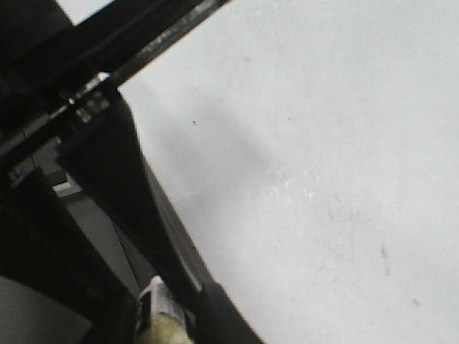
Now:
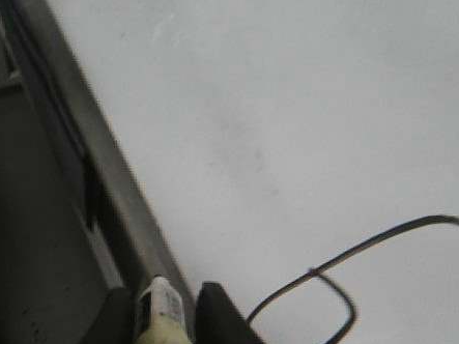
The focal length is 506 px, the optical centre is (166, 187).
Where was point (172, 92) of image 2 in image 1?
[262, 179]
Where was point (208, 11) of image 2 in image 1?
[295, 84]
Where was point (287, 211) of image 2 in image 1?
[446, 321]
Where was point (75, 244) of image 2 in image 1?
out of view
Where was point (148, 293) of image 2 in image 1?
on the gripper
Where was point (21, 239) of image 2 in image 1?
out of view
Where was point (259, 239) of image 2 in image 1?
out of view
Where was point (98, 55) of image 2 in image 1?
[172, 148]
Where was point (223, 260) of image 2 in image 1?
out of view
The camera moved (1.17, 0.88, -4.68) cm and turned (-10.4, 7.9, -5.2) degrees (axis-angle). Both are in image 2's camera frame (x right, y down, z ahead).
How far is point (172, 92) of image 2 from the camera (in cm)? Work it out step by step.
In image 1: (262, 179)
Lens distortion: small
With the camera's turn undone = (262, 179) rotated by (10.4, -7.9, 5.2) degrees = (197, 92)
Shift in x = 197 - 172 = 25 px
Pixels from centre = 197 - 166 = 31 px
Depth = (focal length × move right - pixels from centre × move ahead) / shift = (506 × 1.17 - 31 × (-4.68)) / 25 = (592.02 - (-145.08)) / 25 = 737.1 / 25 = 29.5 cm
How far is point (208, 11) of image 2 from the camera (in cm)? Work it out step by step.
In image 1: (295, 84)
Lens distortion: small
With the camera's turn undone = (295, 84) rotated by (10.4, -7.9, 5.2) degrees = (241, -3)
Shift in x = 241 - 208 = 33 px
Pixels from centre = 241 - 166 = 75 px
Depth = (focal length × move right - pixels from centre × move ahead) / shift = (506 × 1.17 - 75 × (-4.68)) / 33 = (592.02 - (-351)) / 33 = 943.02 / 33 = 28.6 cm
